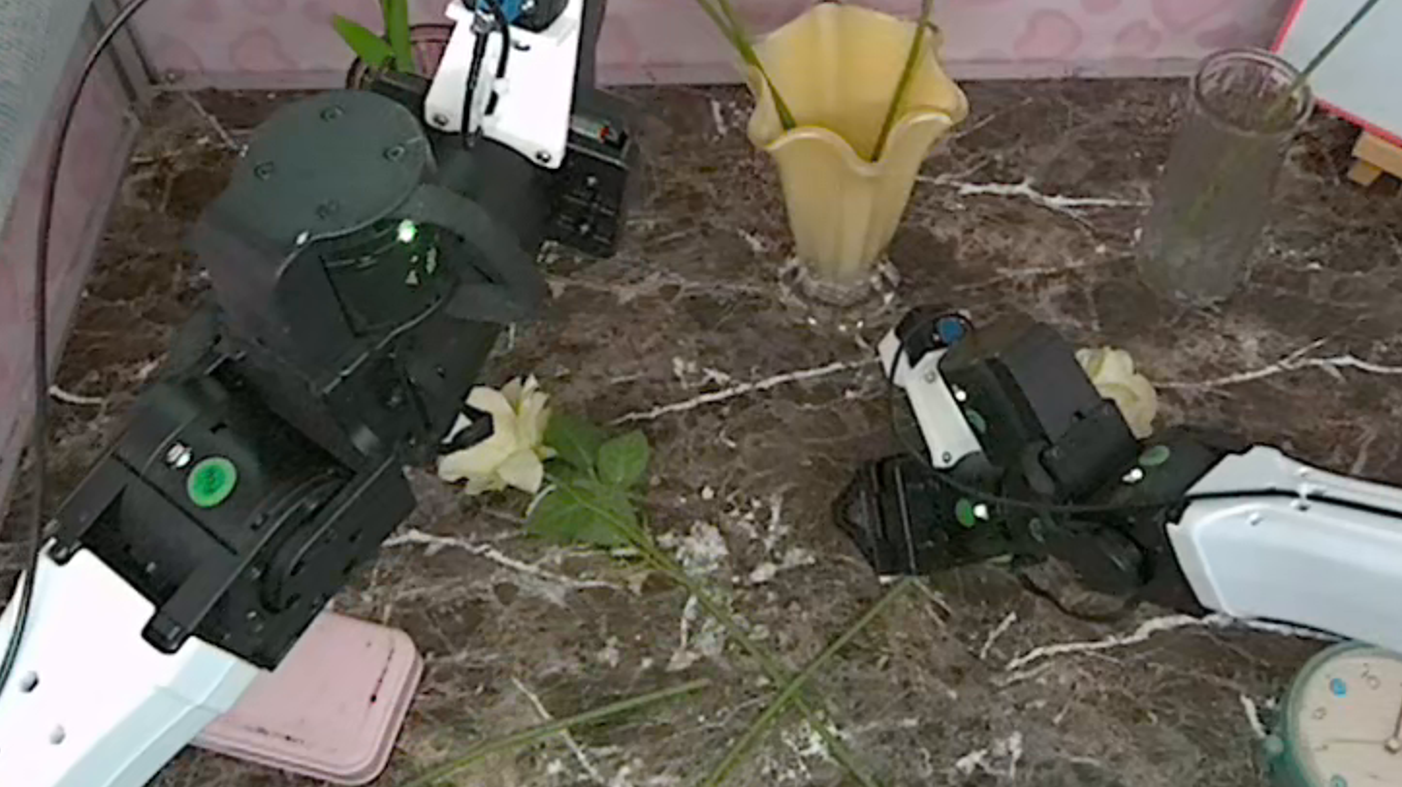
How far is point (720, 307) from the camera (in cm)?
108.7
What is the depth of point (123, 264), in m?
1.121
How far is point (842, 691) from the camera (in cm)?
89.9
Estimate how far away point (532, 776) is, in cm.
86.6
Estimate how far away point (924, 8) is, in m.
0.948
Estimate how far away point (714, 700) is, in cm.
89.4
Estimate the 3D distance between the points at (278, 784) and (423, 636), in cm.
11.7
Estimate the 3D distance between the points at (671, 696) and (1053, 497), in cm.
31.8
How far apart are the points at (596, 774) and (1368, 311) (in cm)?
64.6
